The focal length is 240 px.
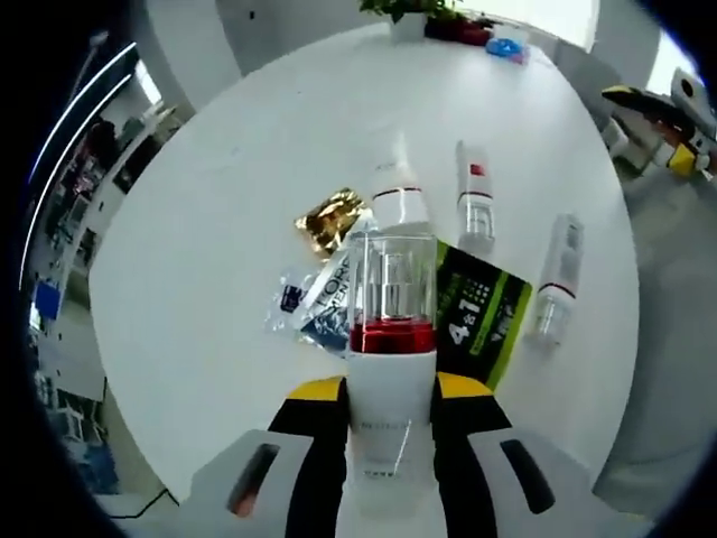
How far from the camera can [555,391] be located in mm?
134

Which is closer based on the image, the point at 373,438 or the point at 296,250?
the point at 373,438

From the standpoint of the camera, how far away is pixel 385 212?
0.175m

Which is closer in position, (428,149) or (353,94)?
(428,149)

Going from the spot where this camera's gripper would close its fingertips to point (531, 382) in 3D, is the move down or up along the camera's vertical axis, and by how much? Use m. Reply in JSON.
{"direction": "down", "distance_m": 0.030}

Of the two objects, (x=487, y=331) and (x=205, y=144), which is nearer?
(x=487, y=331)

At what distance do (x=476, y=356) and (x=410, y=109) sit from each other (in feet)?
1.082

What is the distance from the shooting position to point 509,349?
15.2 centimetres

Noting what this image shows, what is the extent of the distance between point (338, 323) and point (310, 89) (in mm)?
477

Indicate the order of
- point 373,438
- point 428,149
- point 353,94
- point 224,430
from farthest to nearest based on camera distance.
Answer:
point 353,94 → point 428,149 → point 224,430 → point 373,438

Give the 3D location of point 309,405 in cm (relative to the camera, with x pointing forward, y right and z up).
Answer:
(7.9, -2.8, -5.0)

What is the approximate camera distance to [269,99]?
0.376m

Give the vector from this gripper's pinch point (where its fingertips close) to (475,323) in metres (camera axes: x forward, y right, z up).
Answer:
(0.037, 0.071, 0.016)

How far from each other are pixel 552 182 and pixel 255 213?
0.345 m

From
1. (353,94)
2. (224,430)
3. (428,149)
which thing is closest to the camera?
(224,430)

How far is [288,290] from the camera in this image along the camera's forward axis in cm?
18.7

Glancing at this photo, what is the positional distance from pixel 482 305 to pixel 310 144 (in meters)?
0.277

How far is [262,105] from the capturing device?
36.4cm

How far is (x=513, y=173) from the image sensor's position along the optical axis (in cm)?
22.0

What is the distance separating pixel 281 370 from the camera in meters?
0.163

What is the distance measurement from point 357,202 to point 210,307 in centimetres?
18.1

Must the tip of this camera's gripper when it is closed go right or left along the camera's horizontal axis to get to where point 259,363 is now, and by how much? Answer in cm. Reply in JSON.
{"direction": "left", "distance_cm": 9.7}

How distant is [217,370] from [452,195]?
274mm

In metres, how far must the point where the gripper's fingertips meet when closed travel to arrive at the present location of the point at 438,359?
0.052

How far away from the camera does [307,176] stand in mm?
241

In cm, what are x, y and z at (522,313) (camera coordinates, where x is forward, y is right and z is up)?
(16.1, 11.0, -2.9)

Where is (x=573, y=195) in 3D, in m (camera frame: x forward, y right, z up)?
(0.203, 0.229, 0.097)
